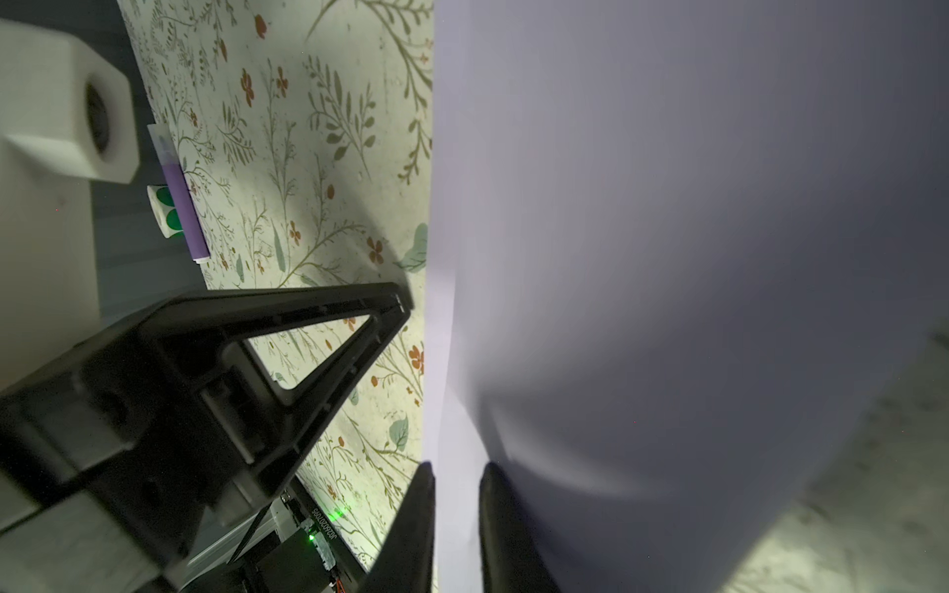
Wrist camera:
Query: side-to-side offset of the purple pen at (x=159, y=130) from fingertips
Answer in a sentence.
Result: The left/right displacement of the purple pen at (x=159, y=130) relative to the tool tip is 30.3 centimeters to the left.
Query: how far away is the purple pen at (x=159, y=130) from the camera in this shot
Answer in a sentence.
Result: Relative to the camera, the purple pen at (x=159, y=130) sits at a depth of 33.1 centimeters.
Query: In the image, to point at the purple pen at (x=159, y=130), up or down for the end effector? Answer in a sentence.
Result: The gripper, to aim squarely at the purple pen at (x=159, y=130), must move in the image up.
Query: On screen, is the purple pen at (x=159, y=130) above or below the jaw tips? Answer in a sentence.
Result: The purple pen at (x=159, y=130) appears above the jaw tips in the photo.
